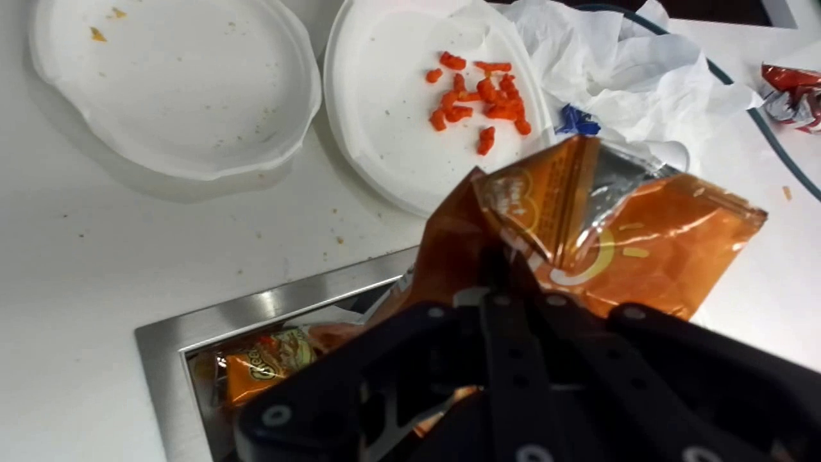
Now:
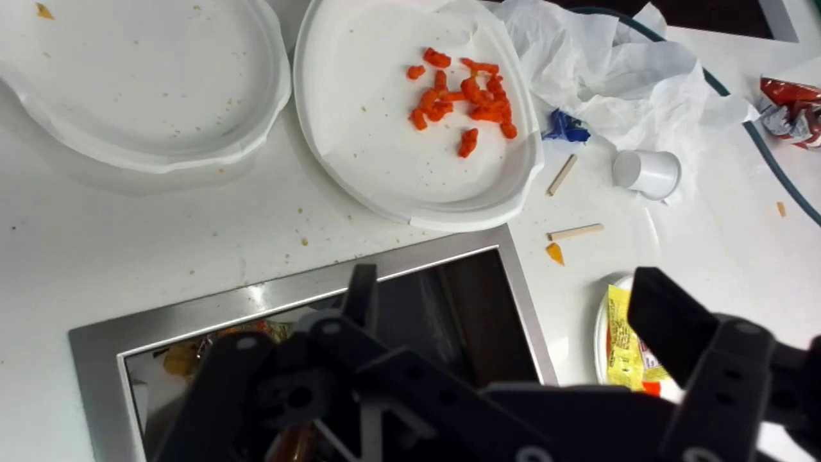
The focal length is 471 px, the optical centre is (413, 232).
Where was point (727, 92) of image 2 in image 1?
[731, 81]
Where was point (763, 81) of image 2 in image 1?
[764, 68]
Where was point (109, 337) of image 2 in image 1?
[170, 334]
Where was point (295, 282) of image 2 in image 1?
[333, 278]
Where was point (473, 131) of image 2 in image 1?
[490, 129]
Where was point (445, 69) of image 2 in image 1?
[461, 71]
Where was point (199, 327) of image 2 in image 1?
[250, 323]
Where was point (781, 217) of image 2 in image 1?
[787, 200]
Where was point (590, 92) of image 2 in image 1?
[598, 87]
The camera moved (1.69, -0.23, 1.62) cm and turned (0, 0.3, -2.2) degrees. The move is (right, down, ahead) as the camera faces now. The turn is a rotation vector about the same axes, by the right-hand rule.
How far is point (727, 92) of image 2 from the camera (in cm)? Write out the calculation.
Match in image 1: (731, 81)
Lens distortion: small
Without the rotation = (731, 81) rotated by (0, -0.3, 2.2) degrees = (733, 94)
Parallax in x = 733 − 727 = 6 px, too small to triangulate
Depth ≈ 51.6 cm
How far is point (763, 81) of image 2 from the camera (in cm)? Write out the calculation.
Match in image 1: (764, 68)
Lens distortion: small
Without the rotation = (764, 68) rotated by (0, -0.3, 2.2) degrees = (766, 82)
Parallax in x = 766 − 763 = 3 px, too small to triangulate
Depth ≈ 73.3 cm
